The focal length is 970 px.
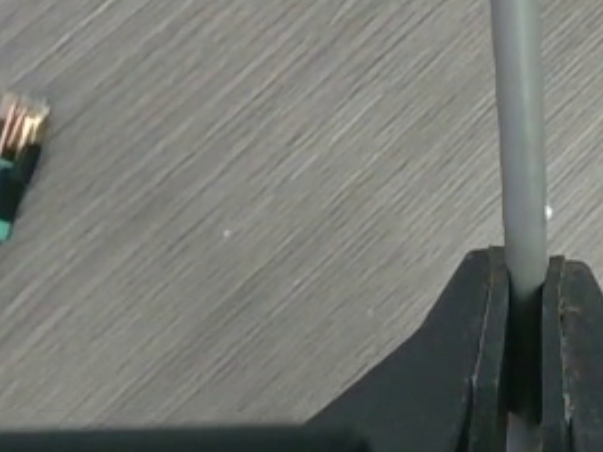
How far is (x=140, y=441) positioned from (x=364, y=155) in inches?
10.58

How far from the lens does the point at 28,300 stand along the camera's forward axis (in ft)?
1.017

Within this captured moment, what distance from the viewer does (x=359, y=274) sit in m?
0.298

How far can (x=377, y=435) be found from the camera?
8.3cm

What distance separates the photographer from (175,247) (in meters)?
0.307

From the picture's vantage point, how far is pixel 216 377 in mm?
299

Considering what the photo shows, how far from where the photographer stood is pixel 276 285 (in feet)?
0.987

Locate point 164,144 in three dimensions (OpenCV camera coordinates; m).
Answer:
(-0.040, -0.025, 0.313)

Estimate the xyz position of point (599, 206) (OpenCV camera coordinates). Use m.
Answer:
(0.092, -0.005, 0.291)

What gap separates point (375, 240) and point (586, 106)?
7.9 centimetres

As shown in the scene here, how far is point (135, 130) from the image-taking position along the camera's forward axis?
12.39 inches

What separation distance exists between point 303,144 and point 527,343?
0.188 meters

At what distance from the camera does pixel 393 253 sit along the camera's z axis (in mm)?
298

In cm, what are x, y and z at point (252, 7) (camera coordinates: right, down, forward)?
(-1.4, -7.0, 31.7)

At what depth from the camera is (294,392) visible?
0.295 m

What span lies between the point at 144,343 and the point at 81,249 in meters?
0.034

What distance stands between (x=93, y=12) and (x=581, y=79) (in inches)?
6.11

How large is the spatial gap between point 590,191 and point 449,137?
0.156ft
